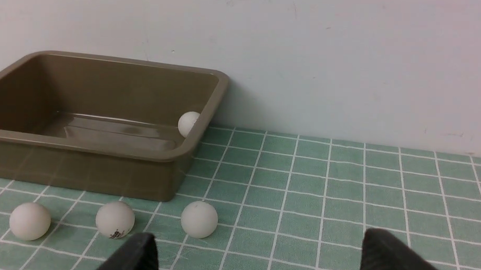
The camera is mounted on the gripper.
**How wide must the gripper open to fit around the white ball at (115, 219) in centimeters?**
4.0

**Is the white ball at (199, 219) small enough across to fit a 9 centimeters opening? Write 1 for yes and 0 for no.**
1

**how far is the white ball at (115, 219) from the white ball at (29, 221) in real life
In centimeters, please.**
8.8

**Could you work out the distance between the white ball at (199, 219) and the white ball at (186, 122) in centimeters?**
19.1

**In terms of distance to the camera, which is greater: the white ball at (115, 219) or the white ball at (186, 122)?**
white ball at (186, 122)

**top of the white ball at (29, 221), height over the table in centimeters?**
3.6

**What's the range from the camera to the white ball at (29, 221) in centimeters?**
49.9

